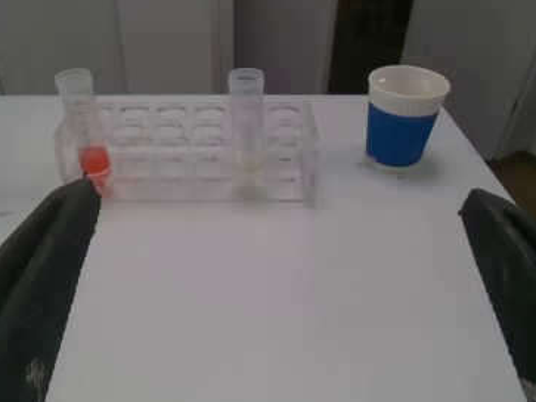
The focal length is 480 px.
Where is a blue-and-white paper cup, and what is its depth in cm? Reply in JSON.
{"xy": [409, 89], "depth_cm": 49.5}
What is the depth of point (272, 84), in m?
1.371
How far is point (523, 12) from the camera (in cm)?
142.7
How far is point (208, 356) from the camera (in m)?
0.336
